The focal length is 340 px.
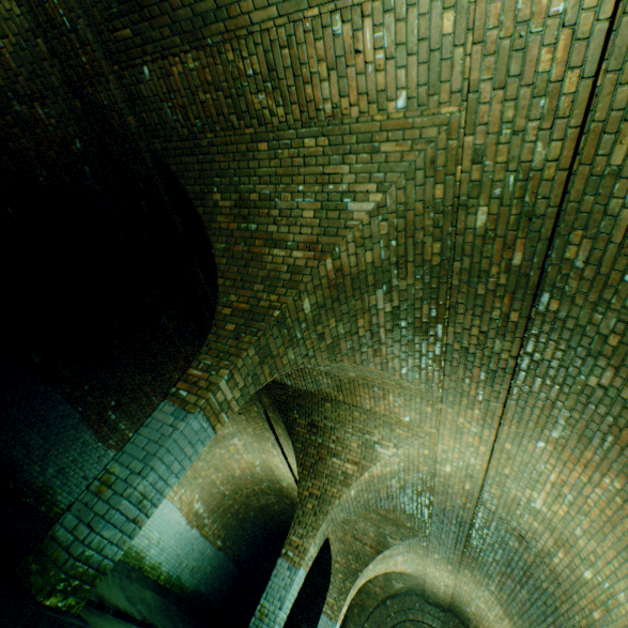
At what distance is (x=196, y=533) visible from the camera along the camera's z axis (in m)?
11.3

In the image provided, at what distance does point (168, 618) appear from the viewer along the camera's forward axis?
9.73 metres

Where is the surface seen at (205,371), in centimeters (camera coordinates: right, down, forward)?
(-116, 62, 364)

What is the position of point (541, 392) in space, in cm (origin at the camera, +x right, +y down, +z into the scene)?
(286, 98, 437)

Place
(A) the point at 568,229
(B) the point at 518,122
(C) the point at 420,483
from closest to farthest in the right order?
(B) the point at 518,122
(A) the point at 568,229
(C) the point at 420,483

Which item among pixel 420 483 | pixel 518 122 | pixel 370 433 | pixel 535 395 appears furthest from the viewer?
pixel 420 483

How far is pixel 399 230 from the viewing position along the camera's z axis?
3.74 meters

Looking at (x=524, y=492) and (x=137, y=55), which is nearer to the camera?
(x=137, y=55)

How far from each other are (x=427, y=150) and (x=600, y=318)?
233 centimetres

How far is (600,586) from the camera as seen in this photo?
4768 mm

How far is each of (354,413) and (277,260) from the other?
157 inches

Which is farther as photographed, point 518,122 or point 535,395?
point 535,395

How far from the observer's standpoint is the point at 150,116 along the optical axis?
4.47 meters

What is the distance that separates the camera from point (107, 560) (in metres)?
2.71

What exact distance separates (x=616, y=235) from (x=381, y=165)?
2.10 m

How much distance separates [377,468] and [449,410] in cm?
240

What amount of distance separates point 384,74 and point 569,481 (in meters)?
5.50

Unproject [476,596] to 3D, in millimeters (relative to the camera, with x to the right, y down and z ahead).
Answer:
(4640, 8081, 9928)

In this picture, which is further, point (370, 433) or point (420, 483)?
point (420, 483)

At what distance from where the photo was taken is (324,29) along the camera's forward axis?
3.02 meters

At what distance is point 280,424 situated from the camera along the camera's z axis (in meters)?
8.55

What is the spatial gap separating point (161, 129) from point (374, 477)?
7.24 meters

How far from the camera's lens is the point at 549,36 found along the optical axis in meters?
2.38
